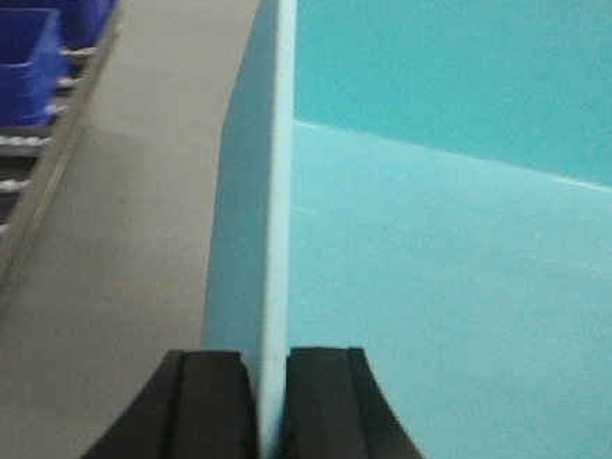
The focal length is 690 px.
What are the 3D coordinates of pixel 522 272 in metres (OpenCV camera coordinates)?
(0.079, 0.016, 0.263)

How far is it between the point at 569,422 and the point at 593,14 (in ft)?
0.463

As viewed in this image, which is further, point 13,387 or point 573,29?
point 13,387

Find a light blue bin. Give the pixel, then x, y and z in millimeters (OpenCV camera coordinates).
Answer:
[491, 242], at (69, 4, 263)

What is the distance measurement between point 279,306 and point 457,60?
164mm

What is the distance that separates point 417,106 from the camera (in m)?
0.264

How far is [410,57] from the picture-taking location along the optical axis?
252 mm

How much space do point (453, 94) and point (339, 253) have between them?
0.241 ft

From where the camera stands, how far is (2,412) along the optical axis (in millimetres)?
1282

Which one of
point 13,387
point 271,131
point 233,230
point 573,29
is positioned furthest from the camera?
point 13,387

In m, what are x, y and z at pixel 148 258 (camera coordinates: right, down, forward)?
(-0.359, 0.067, 1.550)

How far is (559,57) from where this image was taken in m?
0.257

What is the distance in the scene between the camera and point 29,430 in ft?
4.117

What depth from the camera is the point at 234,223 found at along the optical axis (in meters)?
0.196

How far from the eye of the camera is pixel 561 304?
0.265 m

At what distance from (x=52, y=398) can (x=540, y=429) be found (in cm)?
122.3

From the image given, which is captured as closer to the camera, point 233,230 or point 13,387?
point 233,230

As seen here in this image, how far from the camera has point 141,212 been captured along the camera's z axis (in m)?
1.664
